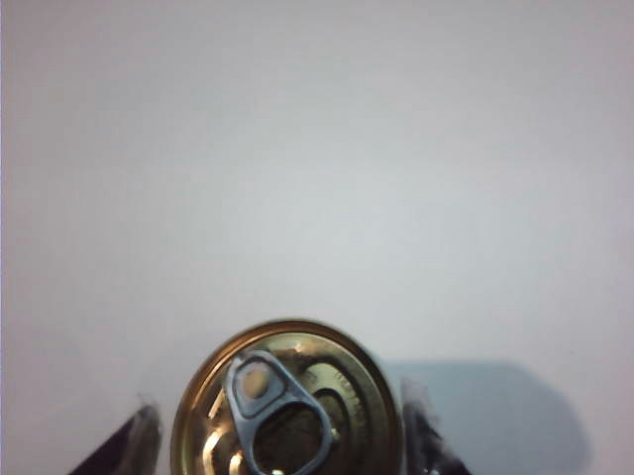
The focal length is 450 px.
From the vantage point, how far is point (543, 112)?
0.178m

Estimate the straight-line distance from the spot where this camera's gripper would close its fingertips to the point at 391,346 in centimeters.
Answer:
6.0

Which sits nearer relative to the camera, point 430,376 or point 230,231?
point 430,376

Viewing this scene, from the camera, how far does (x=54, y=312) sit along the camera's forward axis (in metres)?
0.176

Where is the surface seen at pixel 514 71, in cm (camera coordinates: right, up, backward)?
(8.0, 6.9, -19.0)

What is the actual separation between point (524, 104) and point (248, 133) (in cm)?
11.6

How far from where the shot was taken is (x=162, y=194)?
19.4 centimetres

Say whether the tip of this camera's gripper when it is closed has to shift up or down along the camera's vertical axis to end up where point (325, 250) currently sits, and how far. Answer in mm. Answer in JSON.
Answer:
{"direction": "up", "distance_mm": 32}

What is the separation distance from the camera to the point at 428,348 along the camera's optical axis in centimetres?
14.4

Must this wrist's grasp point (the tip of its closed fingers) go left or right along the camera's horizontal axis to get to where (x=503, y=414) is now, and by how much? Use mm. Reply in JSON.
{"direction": "right", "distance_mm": 62}

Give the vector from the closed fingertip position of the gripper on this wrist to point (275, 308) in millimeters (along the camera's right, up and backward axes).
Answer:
(-8, 11, -64)

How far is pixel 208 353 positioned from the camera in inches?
6.17

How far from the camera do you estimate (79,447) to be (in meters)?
0.150

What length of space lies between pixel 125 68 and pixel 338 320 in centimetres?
18.2

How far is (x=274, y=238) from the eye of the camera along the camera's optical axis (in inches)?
6.83

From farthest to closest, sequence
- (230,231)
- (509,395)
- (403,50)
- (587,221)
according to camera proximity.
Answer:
(403,50) → (230,231) → (587,221) → (509,395)

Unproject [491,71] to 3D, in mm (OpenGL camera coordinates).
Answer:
(72, 70, -192)

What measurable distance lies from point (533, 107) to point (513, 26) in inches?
1.90

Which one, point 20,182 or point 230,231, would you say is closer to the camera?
point 230,231

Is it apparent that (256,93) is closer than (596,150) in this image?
No

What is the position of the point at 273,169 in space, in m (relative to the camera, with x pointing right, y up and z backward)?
(-0.021, 0.028, -0.189)

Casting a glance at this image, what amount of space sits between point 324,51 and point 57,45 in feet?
0.530

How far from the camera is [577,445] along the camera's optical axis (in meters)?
0.125

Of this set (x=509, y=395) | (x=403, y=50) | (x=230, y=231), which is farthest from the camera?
(x=403, y=50)

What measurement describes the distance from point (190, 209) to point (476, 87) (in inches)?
5.12

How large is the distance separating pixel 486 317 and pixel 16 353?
17.2cm

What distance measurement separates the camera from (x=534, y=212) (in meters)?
0.159
